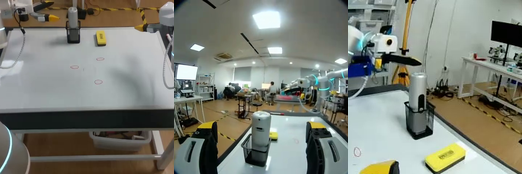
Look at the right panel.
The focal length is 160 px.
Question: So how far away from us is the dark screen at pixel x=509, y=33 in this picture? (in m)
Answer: 2.18 m

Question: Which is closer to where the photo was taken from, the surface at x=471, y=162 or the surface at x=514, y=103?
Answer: The surface at x=471, y=162

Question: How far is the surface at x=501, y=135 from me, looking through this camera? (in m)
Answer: 1.76 m

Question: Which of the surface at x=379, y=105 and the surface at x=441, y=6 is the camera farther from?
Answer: The surface at x=441, y=6

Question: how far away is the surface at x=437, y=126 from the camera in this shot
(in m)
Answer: 0.55 m

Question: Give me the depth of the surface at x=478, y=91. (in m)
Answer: 2.89 m

